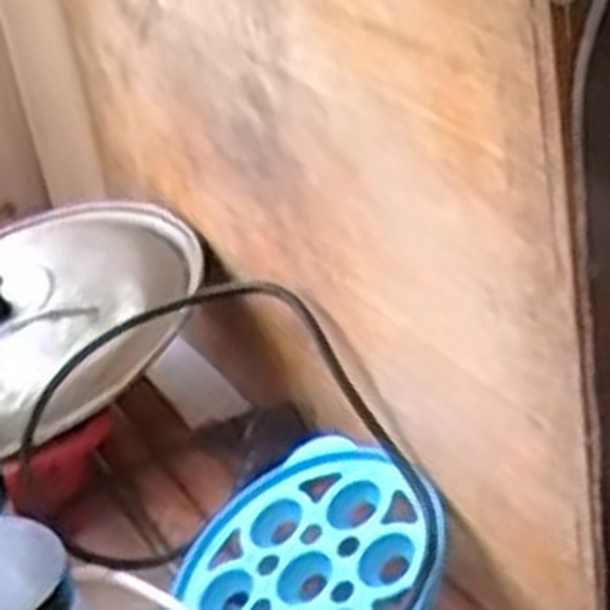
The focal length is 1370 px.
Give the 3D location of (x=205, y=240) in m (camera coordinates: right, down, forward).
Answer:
(-0.059, -0.038, 0.830)

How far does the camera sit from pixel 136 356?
76.2 cm

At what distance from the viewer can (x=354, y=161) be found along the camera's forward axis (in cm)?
61.2

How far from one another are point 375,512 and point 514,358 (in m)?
0.155

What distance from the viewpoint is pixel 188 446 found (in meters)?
0.790

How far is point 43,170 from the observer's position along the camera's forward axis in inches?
39.96

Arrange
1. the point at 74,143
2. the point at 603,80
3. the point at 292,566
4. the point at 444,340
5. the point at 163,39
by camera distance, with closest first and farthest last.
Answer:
the point at 603,80 → the point at 444,340 → the point at 292,566 → the point at 163,39 → the point at 74,143

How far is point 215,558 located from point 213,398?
0.217 metres

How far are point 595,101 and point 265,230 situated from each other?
1.034 feet

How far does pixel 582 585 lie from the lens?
55.8 centimetres

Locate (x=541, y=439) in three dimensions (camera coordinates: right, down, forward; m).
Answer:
(0.095, 0.054, 0.540)

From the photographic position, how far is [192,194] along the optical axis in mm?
824

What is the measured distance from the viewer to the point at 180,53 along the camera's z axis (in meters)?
0.759

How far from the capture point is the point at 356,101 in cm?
58.7

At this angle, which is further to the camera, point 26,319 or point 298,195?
point 26,319

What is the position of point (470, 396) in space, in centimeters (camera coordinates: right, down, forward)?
(7.2, 4.0, 58.9)

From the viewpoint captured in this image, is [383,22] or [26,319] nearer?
[383,22]

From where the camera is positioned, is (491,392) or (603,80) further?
(491,392)

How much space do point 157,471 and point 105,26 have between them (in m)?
0.274

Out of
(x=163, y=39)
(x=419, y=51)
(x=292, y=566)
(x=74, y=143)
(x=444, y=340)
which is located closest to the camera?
(x=419, y=51)

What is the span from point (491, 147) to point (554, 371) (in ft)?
0.291

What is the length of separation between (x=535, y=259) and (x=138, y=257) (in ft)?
1.282

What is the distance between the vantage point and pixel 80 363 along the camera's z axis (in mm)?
752
